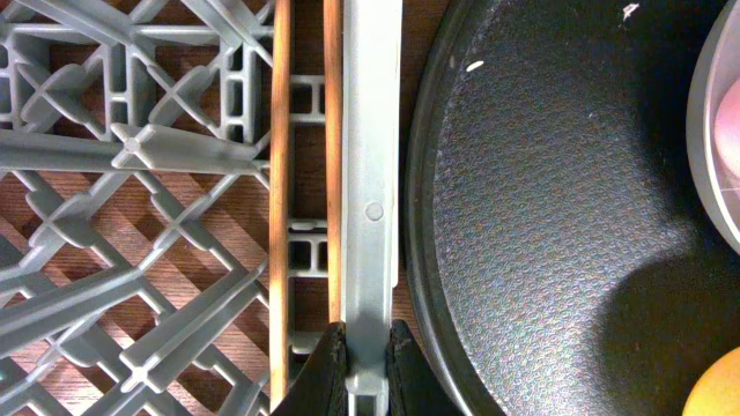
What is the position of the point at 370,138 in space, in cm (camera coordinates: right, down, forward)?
(0.0, -1.4, 7.4)

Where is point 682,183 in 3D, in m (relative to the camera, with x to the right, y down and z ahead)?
(0.144, -0.012, 0.172)

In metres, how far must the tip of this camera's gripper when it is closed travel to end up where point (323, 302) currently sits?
0.077

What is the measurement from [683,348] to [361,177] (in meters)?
0.197

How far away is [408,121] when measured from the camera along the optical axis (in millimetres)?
169

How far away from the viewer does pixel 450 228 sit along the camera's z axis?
174 millimetres

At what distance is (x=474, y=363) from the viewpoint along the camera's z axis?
179mm

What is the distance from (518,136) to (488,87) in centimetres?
2.6

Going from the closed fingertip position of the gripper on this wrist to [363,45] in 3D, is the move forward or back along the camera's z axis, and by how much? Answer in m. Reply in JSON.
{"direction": "back", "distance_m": 0.023}

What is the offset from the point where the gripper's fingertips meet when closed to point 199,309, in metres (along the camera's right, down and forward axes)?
(-0.053, -0.002, 0.022)

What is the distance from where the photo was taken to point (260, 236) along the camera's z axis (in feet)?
0.564

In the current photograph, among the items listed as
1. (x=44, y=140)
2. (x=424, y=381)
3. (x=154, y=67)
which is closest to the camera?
(x=424, y=381)

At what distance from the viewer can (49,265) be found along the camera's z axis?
17.3 centimetres

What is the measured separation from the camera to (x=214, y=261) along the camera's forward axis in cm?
17.5

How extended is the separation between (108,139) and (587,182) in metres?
0.213

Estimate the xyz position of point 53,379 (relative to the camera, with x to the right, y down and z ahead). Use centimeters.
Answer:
(-15.4, 8.3, 18.0)

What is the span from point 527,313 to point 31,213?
9.37 inches

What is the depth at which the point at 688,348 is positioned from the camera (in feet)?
0.584

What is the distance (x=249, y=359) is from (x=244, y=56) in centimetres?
13.8

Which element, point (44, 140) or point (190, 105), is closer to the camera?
point (44, 140)

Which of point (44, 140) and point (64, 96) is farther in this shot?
point (64, 96)

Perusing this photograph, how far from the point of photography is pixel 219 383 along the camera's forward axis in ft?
0.592

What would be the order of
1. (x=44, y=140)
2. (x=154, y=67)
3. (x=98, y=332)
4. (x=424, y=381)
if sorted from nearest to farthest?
(x=424, y=381) < (x=44, y=140) < (x=154, y=67) < (x=98, y=332)

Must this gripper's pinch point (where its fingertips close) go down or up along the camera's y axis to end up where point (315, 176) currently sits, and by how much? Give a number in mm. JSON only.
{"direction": "up", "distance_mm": 48}

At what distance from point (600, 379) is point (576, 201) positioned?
3.46 inches

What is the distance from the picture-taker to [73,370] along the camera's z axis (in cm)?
18.0

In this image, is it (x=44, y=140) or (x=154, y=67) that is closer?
(x=44, y=140)
